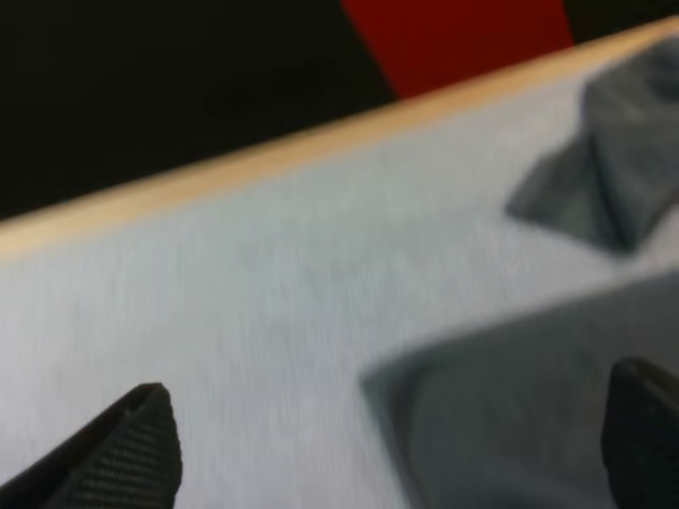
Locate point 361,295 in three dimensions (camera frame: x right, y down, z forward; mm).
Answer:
(6, 23, 498)

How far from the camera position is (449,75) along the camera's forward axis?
102.6 centimetres

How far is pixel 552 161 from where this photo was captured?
1.882 ft

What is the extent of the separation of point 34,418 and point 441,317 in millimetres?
296

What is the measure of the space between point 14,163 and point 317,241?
1.668ft

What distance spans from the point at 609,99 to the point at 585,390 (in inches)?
12.22

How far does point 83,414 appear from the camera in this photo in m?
0.451

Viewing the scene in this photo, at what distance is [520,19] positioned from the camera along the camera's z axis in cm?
99.8

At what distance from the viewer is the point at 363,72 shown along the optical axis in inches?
38.01

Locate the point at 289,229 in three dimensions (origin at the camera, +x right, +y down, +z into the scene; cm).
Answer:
(-5.5, -3.1, 55.3)

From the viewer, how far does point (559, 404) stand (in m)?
0.422

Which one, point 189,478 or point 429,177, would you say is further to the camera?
point 429,177

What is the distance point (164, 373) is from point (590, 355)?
299mm

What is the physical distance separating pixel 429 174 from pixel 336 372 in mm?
219

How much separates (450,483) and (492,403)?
6.2cm

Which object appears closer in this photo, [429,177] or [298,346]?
[298,346]

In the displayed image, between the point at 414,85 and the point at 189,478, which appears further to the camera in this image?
the point at 414,85

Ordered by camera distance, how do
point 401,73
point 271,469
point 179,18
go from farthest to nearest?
point 401,73 → point 179,18 → point 271,469

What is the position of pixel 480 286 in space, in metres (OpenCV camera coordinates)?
(0.096, 0.016, 0.493)

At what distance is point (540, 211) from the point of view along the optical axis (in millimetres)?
531

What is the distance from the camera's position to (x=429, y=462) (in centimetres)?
40.3

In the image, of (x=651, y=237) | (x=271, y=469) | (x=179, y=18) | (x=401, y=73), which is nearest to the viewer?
(x=271, y=469)

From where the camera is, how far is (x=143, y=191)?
1.983ft
